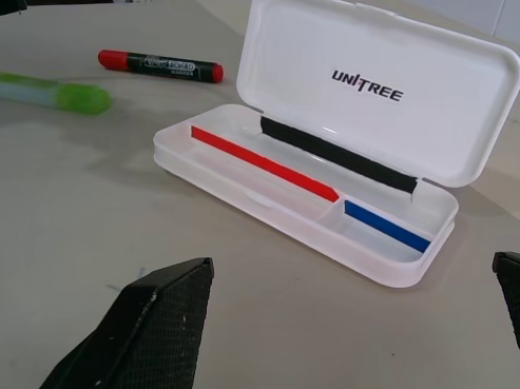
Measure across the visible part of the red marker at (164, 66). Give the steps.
Physical size: about 12.1 cm
Edge pixels: (98, 58), (223, 74)
Size in pixels = sqrt((223 - 98)^2 + (74 - 58)^2) = 126 px
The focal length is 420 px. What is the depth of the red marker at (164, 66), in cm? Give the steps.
Depth = focal length * physical size / size in pixels = 420 * 12.1 / 126 = 40.3 cm
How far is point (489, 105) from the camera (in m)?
0.22
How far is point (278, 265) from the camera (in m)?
0.24
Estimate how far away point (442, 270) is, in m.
0.24
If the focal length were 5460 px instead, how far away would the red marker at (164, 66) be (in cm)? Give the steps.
Depth = focal length * physical size / size in pixels = 5460 * 12.1 / 126 = 524.3 cm
